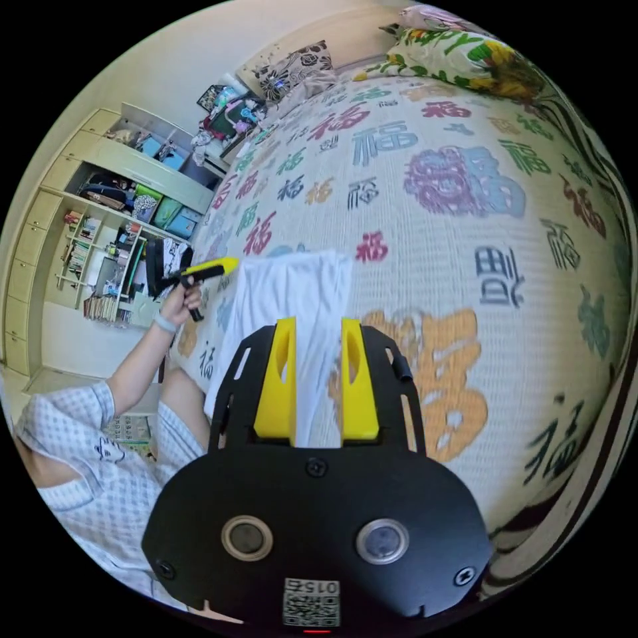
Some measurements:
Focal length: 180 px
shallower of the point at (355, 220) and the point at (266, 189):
the point at (355, 220)
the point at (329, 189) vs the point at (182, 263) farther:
the point at (182, 263)
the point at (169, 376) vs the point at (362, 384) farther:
the point at (169, 376)
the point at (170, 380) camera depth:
0.494 meters
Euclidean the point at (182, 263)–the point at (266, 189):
0.534 meters
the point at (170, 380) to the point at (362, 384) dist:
0.682 meters
